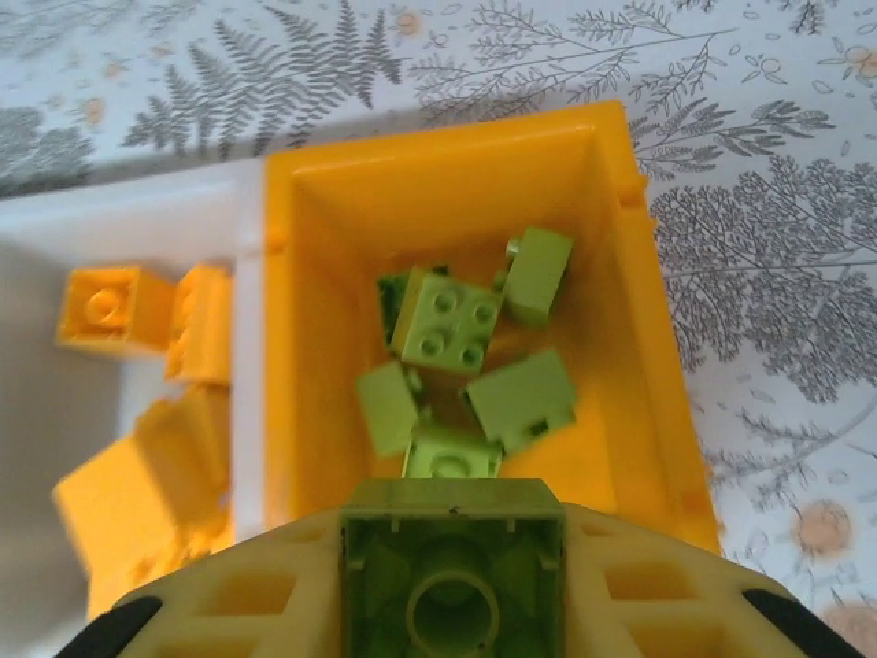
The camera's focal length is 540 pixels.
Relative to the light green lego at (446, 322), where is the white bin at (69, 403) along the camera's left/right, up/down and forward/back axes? Left: 15.7 cm, down: 3.3 cm and forward: 2.8 cm
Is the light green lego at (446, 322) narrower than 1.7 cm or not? No
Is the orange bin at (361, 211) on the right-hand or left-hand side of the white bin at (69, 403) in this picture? Right
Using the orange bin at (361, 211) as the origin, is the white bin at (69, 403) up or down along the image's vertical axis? Down
